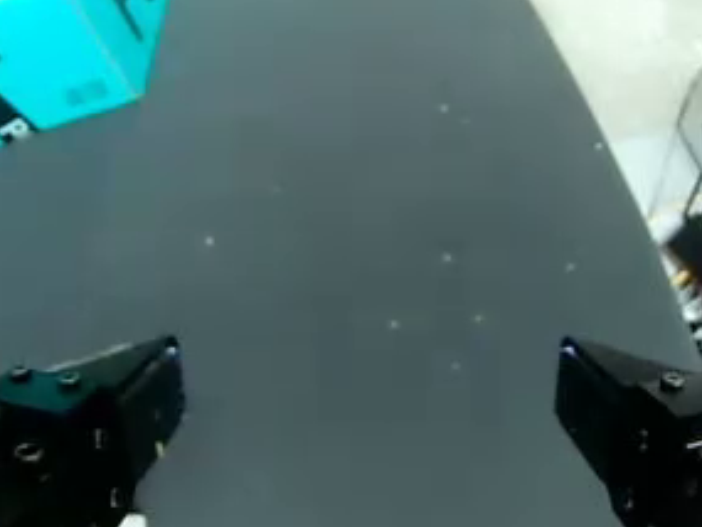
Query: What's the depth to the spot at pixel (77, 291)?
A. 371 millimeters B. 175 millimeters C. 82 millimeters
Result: A. 371 millimeters
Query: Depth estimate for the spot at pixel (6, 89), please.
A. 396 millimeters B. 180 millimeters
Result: A. 396 millimeters
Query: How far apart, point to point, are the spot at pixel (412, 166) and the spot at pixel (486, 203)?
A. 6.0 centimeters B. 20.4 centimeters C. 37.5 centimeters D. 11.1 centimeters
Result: A. 6.0 centimeters
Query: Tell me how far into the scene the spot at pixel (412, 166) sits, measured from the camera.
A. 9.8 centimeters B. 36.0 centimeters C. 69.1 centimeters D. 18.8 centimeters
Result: B. 36.0 centimeters
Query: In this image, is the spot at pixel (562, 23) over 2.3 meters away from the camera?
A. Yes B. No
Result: B. No
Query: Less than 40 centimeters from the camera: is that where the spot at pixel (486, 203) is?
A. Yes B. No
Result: A. Yes
